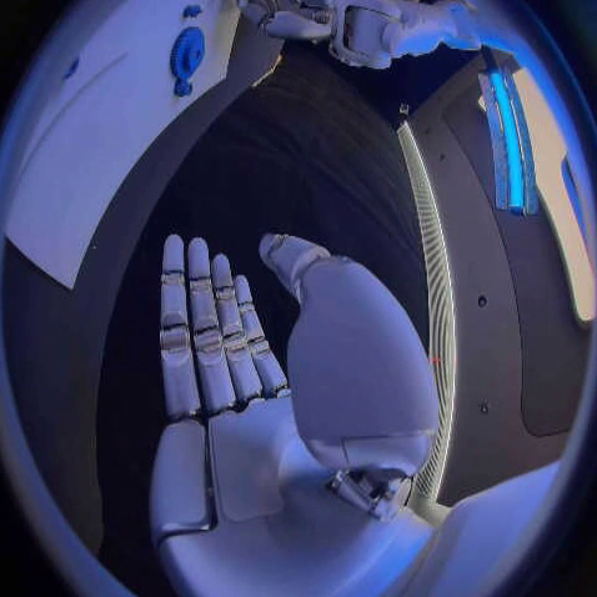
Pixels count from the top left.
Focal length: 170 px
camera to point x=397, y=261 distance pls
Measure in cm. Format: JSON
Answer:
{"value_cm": 103.8}
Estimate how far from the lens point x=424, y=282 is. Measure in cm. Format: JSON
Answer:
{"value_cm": 116.6}
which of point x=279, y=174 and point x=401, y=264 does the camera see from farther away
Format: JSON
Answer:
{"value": "point x=401, y=264"}
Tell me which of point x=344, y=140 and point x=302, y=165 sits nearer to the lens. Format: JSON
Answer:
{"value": "point x=302, y=165"}
